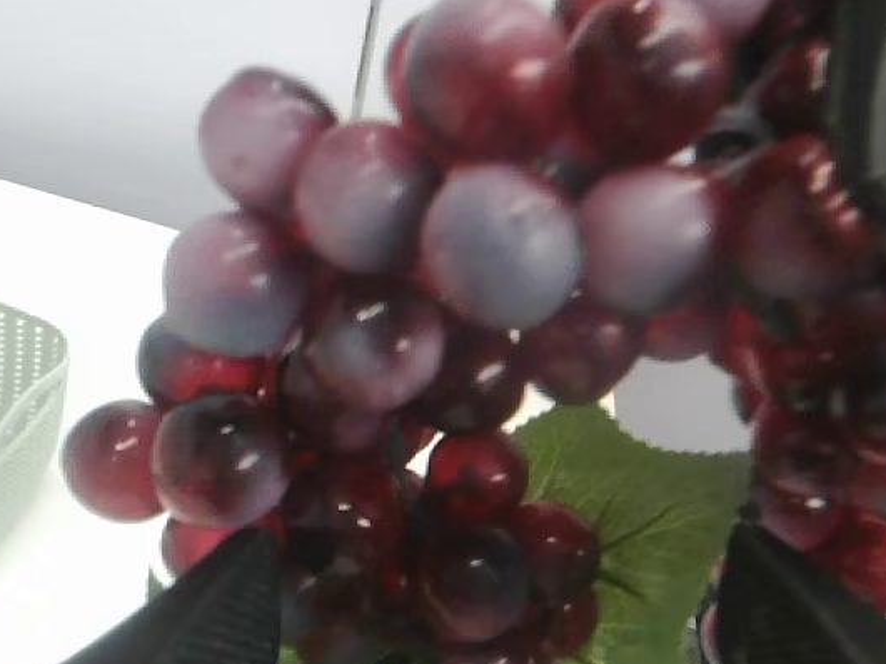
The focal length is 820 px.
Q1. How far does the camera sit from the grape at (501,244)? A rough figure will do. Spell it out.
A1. four inches

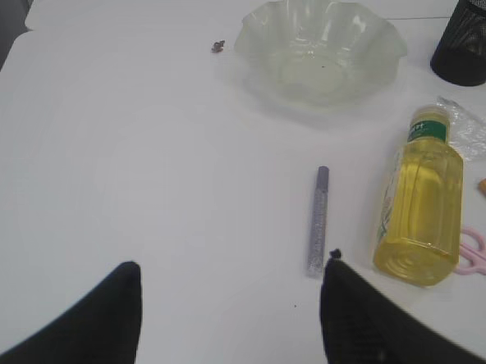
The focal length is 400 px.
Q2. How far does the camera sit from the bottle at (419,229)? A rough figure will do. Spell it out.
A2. thirteen inches

